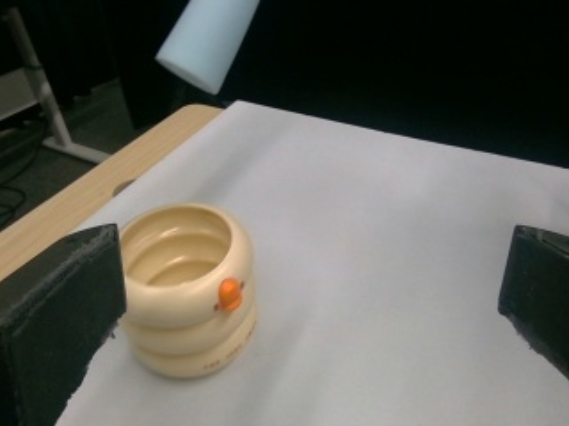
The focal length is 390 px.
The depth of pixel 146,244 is 11.5 inches.
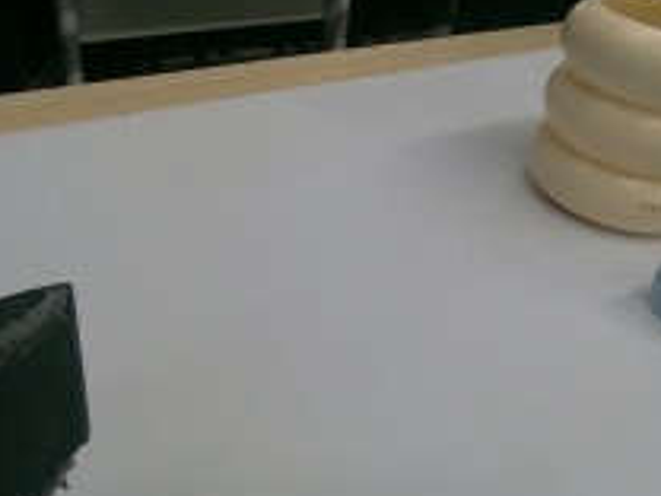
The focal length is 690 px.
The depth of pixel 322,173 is 14.5 inches.
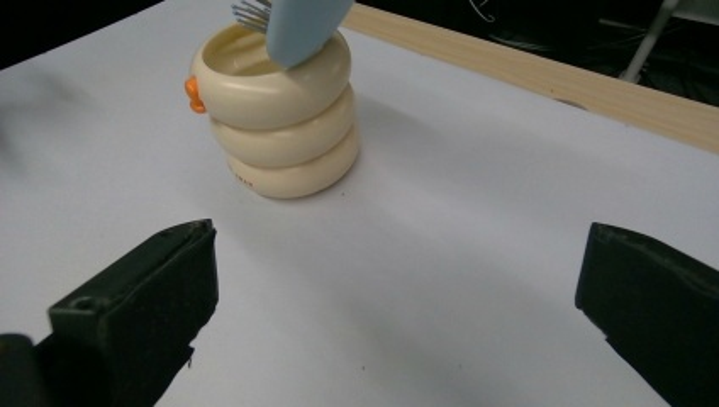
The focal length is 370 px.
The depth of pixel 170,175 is 12.0 inches.
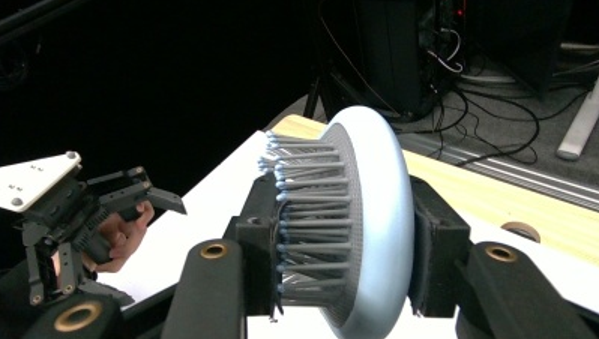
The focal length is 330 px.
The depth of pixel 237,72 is 55.2 inches.
